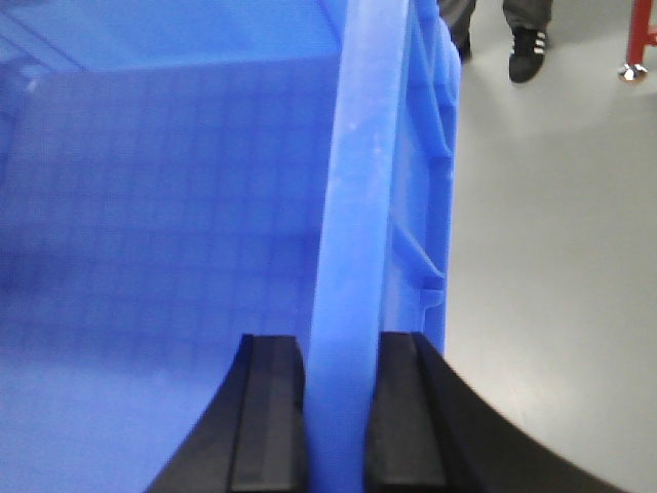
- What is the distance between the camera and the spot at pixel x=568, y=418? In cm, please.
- 113.7 centimeters
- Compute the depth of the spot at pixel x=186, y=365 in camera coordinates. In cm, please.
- 29.4 centimeters
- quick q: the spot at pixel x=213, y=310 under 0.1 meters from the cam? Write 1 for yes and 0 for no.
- 0
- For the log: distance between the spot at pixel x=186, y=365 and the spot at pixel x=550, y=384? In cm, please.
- 111.9 centimeters
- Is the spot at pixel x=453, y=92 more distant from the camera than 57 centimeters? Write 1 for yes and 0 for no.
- 0
